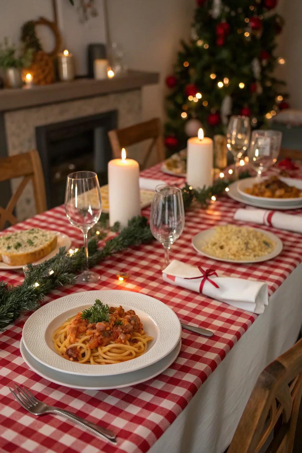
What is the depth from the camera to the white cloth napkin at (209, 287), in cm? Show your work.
Edges: (162, 273), (268, 300)
True span parallel to the image plane ≈ 25.0 cm
Span in pixels = √((268 − 162)² + (300 − 273)²) = 109 px
Focal length ≈ 480 px
Depth = focal length × true span ÷ span in pixels = 480 × 25.0 ÷ 109 = 110.1 cm
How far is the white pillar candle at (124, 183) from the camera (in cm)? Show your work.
Edges: (122, 149), (125, 226)
True span parallel to the image plane ≈ 24.0 cm
Span in pixels = √((125 − 122)² + (226 − 149)²) = 77 px
Depth = focal length × true span ÷ span in pixels = 480 × 24.0 ÷ 77 = 149.6 cm
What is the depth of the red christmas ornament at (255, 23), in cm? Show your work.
Edges: (255, 16), (255, 29)
True span parallel to the image plane ≈ 10.4 cm
Span in pixels = 29 − 16 = 13 px
Depth = focal length × true span ÷ span in pixels = 480 × 10.4 ÷ 13 = 384.0 cm
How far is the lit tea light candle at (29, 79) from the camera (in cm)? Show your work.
Edges: (28, 72), (28, 88)
True span parallel to the image plane ≈ 9.6 cm
Span in pixels = 88 − 72 = 16 px
Depth = focal length × true span ÷ span in pixels = 480 × 9.6 ÷ 16 = 288.0 cm
